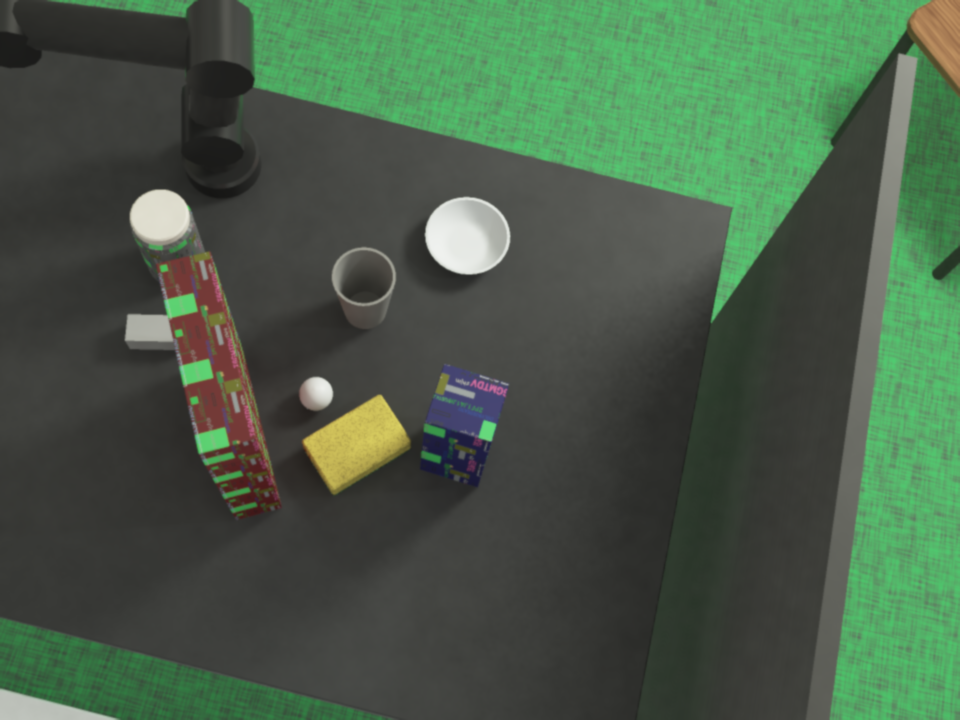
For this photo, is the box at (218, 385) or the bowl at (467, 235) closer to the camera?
The box
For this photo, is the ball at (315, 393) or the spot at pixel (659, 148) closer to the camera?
The ball at (315, 393)
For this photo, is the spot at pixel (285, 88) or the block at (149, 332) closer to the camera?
The block at (149, 332)
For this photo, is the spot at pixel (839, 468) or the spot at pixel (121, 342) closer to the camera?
The spot at pixel (839, 468)
